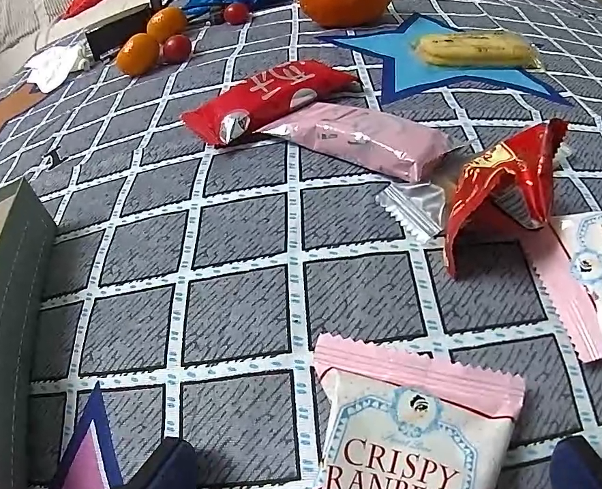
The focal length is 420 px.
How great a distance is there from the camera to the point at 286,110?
20.7 centimetres

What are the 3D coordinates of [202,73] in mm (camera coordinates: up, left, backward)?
(119, 71, -270)

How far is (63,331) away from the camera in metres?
0.145

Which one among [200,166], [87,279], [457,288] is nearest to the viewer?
[457,288]

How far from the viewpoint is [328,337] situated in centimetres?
11.1

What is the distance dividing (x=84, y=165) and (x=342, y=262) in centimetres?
17.5

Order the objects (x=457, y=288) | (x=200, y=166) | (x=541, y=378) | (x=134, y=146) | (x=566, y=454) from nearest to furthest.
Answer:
1. (x=566, y=454)
2. (x=541, y=378)
3. (x=457, y=288)
4. (x=200, y=166)
5. (x=134, y=146)

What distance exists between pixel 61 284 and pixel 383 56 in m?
0.230

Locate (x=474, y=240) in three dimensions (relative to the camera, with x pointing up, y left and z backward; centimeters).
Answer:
(0.3, -6.2, -14.4)

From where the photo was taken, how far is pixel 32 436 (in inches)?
4.63

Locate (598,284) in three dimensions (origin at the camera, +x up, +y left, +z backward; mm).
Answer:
(-9, -93, -108)

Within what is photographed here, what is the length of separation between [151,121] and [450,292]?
0.203 m

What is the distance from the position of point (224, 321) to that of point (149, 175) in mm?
103

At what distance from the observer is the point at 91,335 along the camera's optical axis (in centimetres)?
14.1

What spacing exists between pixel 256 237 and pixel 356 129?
0.061 meters

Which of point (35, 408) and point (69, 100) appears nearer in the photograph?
point (35, 408)

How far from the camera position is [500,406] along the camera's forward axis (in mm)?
92

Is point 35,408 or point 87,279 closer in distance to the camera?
point 35,408

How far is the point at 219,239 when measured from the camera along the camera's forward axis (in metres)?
0.163

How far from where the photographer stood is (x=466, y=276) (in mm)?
134

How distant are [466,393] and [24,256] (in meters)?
0.176

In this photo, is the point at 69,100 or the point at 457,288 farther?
the point at 69,100

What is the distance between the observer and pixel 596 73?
9.37 inches
